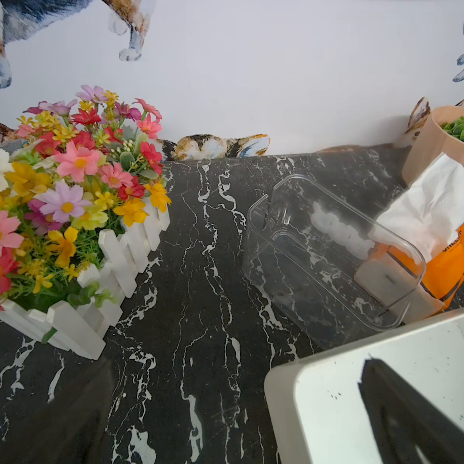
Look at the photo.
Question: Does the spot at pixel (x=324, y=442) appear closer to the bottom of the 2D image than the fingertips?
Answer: yes

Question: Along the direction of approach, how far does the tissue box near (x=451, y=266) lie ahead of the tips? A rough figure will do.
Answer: roughly 20 cm

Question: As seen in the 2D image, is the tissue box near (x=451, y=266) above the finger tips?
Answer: yes

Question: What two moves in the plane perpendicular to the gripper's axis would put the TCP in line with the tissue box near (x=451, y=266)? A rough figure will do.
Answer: 26 cm to the right, then 10 cm down

